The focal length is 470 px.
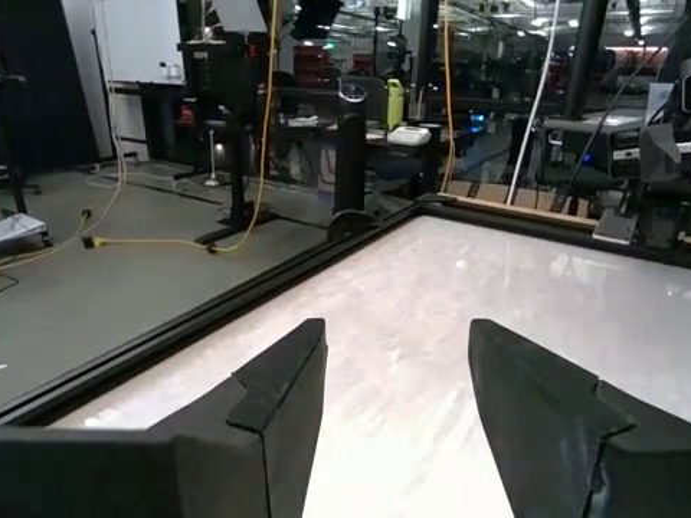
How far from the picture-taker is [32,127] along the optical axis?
12.365 ft

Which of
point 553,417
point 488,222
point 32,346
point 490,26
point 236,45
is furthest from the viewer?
point 490,26

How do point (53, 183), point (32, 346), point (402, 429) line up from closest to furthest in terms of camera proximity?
1. point (402, 429)
2. point (32, 346)
3. point (53, 183)

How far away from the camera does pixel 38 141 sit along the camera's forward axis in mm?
3823

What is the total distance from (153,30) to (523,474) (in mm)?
4684

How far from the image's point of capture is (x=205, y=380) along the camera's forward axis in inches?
15.04

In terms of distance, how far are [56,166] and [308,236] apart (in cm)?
253.7

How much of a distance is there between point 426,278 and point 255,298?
207 mm

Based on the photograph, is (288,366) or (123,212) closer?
(288,366)

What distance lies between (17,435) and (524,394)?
7.1cm

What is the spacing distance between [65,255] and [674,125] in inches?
117.01

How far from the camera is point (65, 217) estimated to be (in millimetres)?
3202

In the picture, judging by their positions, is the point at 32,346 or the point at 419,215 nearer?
the point at 419,215

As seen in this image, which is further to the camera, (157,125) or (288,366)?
(157,125)

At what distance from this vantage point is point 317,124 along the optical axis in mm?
2438

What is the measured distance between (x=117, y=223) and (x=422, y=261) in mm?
3087

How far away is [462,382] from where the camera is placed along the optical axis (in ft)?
1.260

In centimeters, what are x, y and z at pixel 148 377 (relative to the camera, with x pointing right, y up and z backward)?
(-16.3, -9.8, -38.3)

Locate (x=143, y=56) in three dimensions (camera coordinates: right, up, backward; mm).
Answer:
(-1773, 1771, -4066)

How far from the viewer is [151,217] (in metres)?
3.306

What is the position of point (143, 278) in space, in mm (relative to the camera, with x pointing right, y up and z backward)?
(-1066, -103, -2446)

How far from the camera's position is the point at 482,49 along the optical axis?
10.229ft

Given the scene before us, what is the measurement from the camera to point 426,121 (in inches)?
90.17
